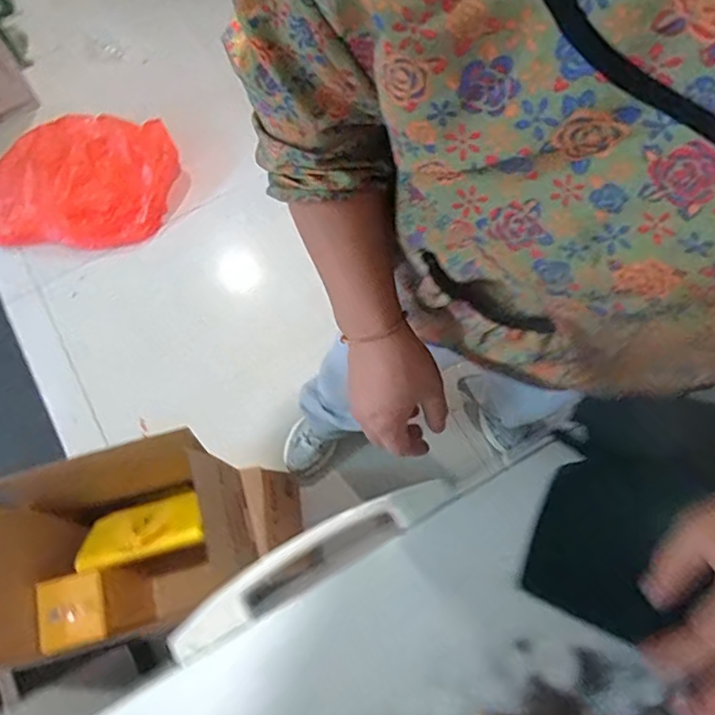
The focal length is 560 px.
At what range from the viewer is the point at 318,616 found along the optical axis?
0.548 m

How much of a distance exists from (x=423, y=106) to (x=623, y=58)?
71 mm

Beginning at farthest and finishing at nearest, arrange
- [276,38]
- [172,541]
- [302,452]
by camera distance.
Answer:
[302,452]
[172,541]
[276,38]

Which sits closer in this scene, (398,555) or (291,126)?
(291,126)

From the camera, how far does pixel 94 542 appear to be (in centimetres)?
93.0

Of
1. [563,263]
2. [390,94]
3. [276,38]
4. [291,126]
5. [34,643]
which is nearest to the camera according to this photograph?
[390,94]

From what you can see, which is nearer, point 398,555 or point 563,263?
point 563,263

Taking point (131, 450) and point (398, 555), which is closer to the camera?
point (398, 555)

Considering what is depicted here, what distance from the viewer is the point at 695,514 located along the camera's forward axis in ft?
1.336

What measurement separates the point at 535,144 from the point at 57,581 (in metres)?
0.928

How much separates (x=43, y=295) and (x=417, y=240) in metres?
1.400

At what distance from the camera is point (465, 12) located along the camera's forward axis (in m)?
0.186

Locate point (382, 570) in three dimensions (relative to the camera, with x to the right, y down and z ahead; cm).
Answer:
(2.4, 20.7, 56.2)

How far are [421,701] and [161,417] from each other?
116.1cm

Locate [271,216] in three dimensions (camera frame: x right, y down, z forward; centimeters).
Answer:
(-26.6, -43.4, 170.1)

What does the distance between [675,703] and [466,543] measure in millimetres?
217

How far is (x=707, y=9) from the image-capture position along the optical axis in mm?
163

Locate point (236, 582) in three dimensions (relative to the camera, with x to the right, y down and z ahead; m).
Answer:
(-0.122, 0.225, 0.572)

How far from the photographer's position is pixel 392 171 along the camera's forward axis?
0.428m

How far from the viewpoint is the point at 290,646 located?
541 mm

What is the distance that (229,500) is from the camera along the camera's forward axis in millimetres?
949

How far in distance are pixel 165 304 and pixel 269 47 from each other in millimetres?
1392

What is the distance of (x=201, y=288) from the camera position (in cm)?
164.2
